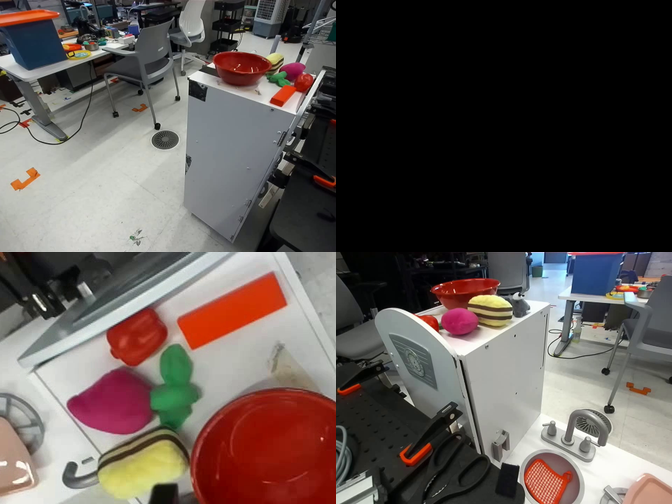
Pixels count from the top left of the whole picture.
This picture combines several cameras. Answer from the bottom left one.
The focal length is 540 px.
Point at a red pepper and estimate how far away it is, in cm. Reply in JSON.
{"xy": [138, 337], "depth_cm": 43.6}
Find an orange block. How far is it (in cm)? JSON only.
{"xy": [233, 311], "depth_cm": 45.0}
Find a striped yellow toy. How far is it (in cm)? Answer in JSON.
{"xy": [143, 467], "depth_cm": 48.6}
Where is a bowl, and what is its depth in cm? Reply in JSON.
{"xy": [279, 463], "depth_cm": 53.5}
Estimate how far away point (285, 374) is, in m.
0.485
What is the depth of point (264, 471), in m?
0.540
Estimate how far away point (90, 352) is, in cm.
48.0
